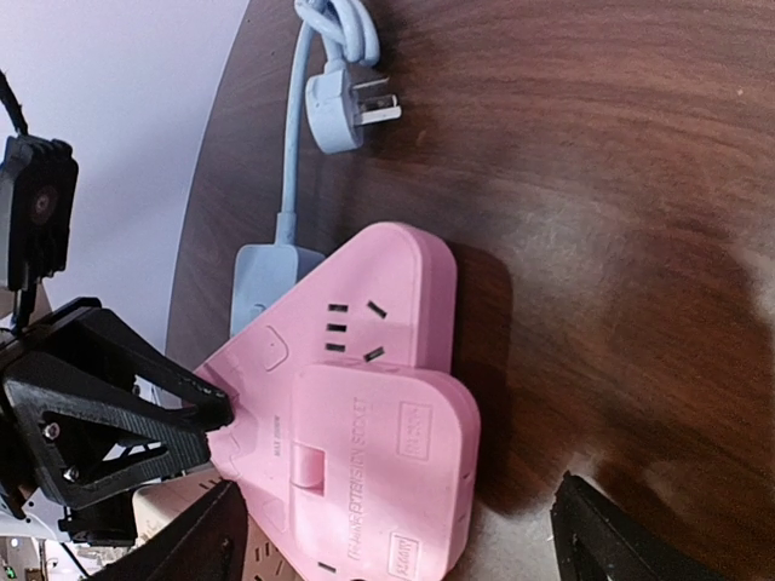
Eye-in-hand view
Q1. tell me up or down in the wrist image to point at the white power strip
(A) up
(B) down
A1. (B) down

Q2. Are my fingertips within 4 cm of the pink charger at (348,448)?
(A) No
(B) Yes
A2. (B) Yes

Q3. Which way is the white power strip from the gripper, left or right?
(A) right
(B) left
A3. (B) left

